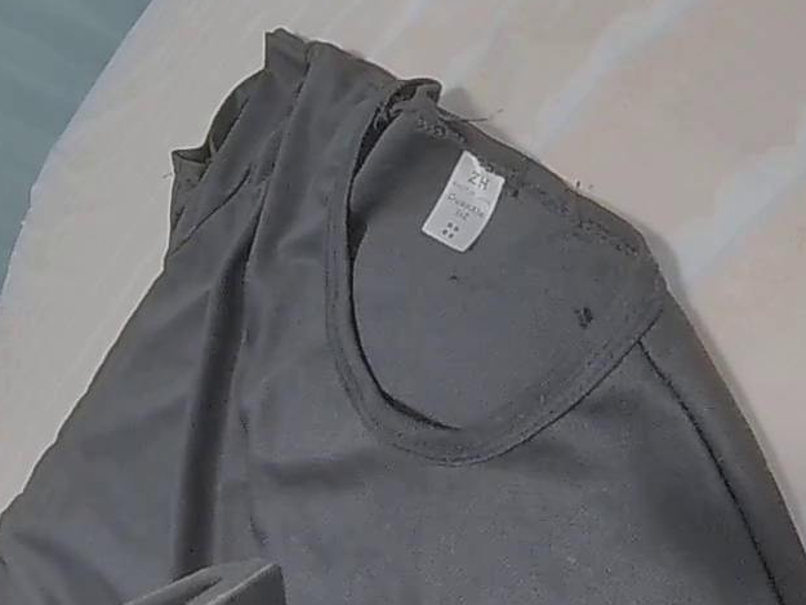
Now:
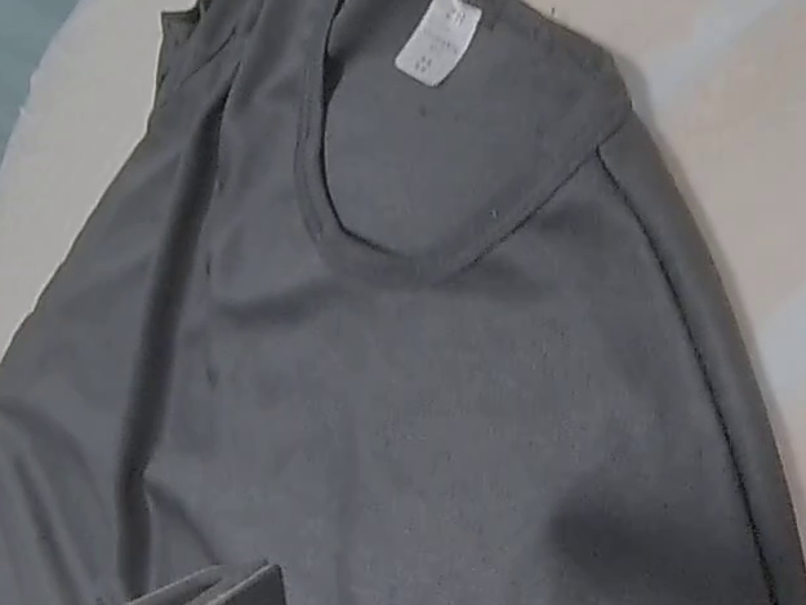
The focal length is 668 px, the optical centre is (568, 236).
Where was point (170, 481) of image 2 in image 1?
out of view
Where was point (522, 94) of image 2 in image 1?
[555, 269]
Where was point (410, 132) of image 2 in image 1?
[443, 298]
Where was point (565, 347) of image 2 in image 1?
[622, 525]
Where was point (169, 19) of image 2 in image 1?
[180, 158]
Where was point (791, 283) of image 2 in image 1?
out of view
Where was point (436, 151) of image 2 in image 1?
[473, 321]
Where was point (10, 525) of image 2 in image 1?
out of view
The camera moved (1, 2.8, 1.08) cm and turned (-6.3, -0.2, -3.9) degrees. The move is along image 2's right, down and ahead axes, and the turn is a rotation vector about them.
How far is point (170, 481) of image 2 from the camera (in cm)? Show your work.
Match in image 1: out of view, so can't triangulate
Depth ≈ 22.7 cm
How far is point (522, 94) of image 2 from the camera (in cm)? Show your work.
Match in image 1: (555, 269)
Lens distortion: small
With the camera's turn undone = (555, 269) rotated by (6.3, 0.2, 3.9) degrees = (558, 195)
Parallax in y = 195 − 94 = 101 px
Pixels from centre = 195 − 236 = -41 px
Depth = (focal length × move down − pixels from centre × move ahead) / parallax = (668 × 2.8 − (-41) × 1.08) / 101 = (1870.4 − (-44.28)) / 101 = 1914.68 / 101 = 19.0 cm
